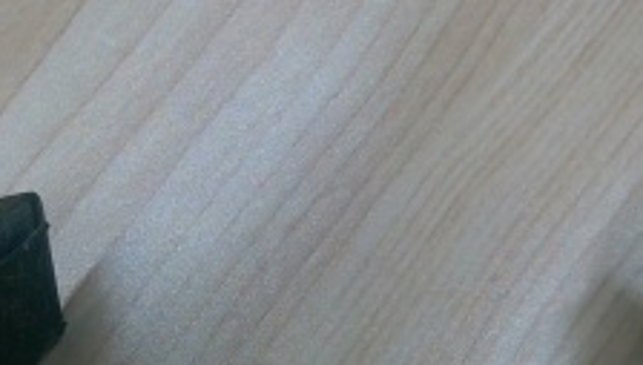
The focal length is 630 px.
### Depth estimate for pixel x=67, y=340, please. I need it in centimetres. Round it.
9 cm or so.

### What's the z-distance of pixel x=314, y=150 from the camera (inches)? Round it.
The camera is 4 in from pixel x=314, y=150.

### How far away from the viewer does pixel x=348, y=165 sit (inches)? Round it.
Depth: 4 in.

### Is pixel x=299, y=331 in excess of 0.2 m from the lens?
no

